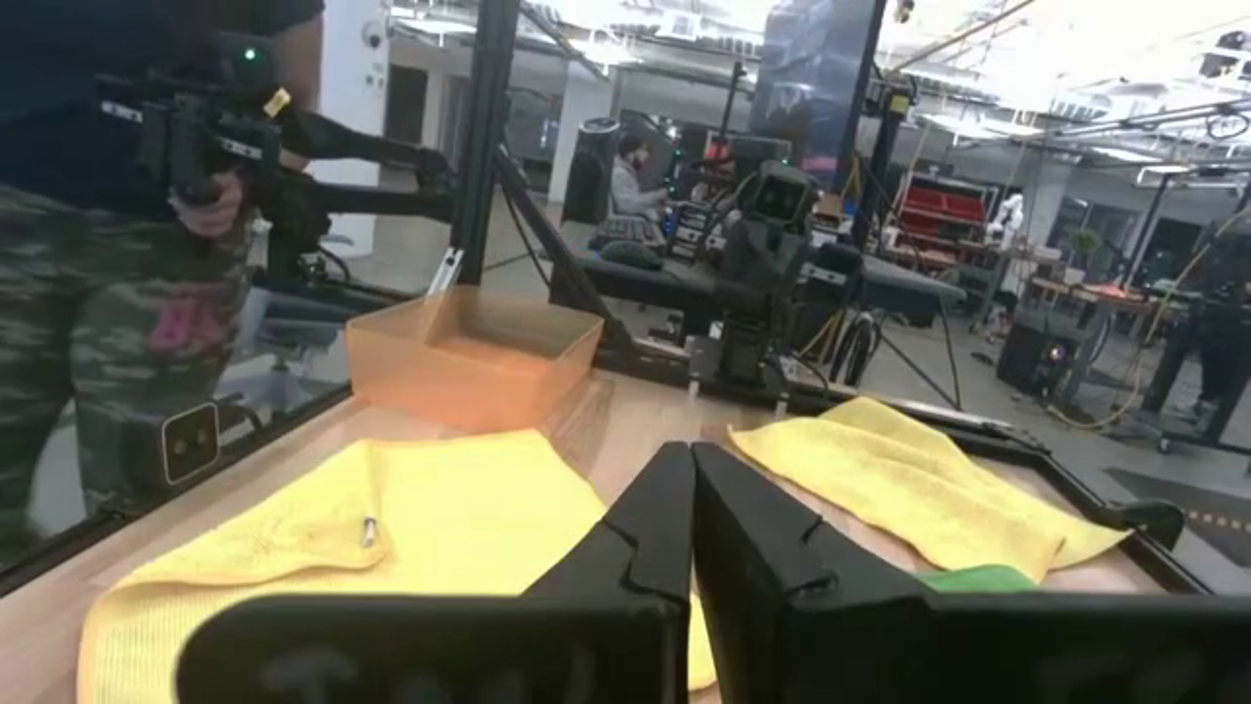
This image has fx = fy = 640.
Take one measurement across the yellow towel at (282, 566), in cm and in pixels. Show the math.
Actual size ≈ 30.1 cm
Edge pixels: (85, 628), (576, 475)
Apparent size = sqrt((576 - 85)^2 + (628 - 475)^2) = 514 px
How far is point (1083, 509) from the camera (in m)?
0.647
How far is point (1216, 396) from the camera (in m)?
3.972
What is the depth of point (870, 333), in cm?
147.6
